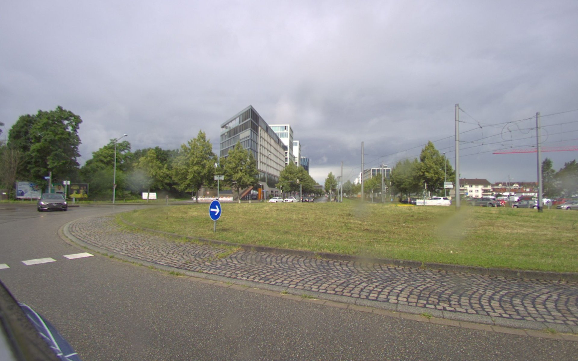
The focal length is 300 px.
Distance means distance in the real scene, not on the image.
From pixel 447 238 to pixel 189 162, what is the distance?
5078cm

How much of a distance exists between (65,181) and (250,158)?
3218 cm

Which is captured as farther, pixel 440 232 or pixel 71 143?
pixel 71 143

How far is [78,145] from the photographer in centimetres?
6677

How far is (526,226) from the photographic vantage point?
11.3 m

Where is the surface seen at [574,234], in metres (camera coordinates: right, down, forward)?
(8.84, 1.64, 9.15)

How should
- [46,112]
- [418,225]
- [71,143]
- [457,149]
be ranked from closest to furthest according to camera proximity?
[418,225] → [457,149] → [46,112] → [71,143]

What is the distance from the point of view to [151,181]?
4942 cm

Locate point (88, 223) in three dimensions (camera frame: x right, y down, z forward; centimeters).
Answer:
(-842, 185, 1291)

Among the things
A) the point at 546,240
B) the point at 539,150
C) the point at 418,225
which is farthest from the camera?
the point at 539,150

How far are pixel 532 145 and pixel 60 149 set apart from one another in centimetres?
6624

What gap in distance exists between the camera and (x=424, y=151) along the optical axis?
71927mm

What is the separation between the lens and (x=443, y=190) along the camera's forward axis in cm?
6881

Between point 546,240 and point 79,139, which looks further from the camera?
point 79,139

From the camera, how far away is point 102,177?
60.9m

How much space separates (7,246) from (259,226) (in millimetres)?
6868

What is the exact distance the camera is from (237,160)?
60685 millimetres

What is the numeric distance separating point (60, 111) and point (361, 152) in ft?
166

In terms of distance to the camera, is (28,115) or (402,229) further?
(28,115)

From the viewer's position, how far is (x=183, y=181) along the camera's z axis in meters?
54.3

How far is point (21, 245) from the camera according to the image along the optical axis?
795 cm

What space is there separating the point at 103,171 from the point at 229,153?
89.6ft

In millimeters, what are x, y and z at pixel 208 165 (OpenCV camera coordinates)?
(-13517, -2327, 53376)
